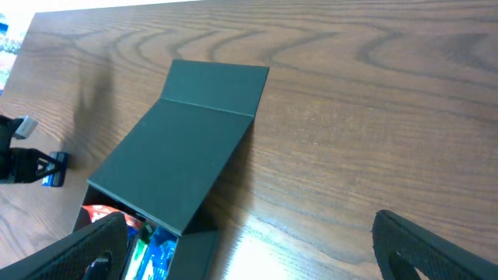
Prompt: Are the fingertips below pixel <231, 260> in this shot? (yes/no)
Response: No.

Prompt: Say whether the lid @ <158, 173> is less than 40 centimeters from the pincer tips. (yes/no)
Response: Yes.

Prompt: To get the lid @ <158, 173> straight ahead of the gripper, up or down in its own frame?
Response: Down.

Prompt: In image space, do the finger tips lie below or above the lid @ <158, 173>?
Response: Below.

